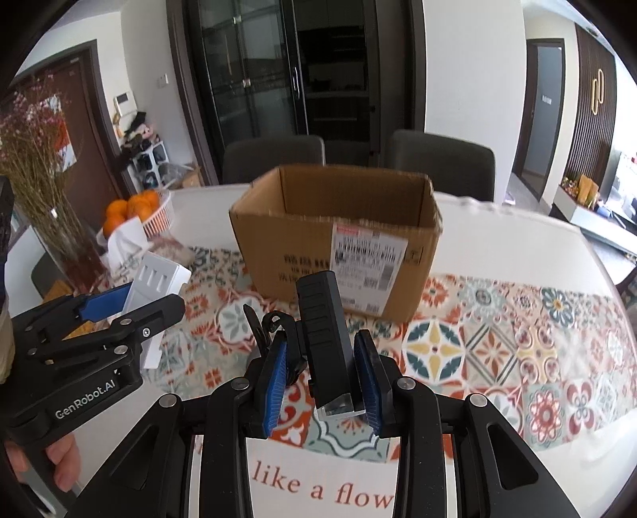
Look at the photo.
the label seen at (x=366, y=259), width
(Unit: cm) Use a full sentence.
To grasp the label seen at (x=366, y=259), the gripper must open about 7.4 cm.
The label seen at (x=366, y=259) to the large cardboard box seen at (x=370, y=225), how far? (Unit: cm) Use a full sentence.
A straight line from the label seen at (x=366, y=259) to the large cardboard box seen at (x=370, y=225) would be 4.4 cm long.
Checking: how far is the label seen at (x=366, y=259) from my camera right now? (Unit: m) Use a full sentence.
Seen from the camera, the label seen at (x=366, y=259) lies at a depth of 0.256 m.
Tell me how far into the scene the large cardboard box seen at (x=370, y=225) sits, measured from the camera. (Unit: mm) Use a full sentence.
The distance between the lens and the large cardboard box seen at (x=370, y=225) is 225 mm.
